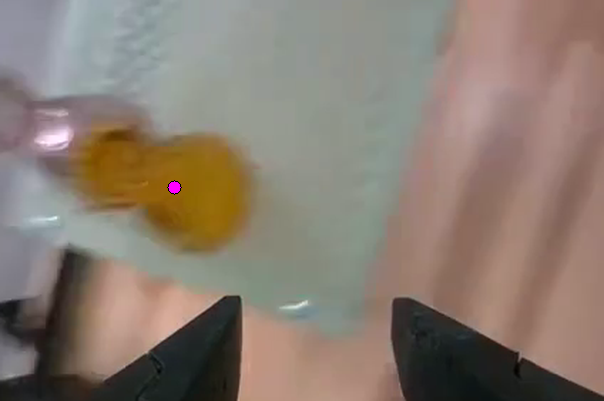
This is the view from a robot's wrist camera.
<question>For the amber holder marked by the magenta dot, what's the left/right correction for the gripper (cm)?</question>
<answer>6.4 cm to the left</answer>
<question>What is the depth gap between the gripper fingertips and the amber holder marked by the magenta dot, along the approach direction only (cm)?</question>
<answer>14.0 cm</answer>
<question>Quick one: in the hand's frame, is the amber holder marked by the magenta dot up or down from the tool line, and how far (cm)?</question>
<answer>0.3 cm up</answer>
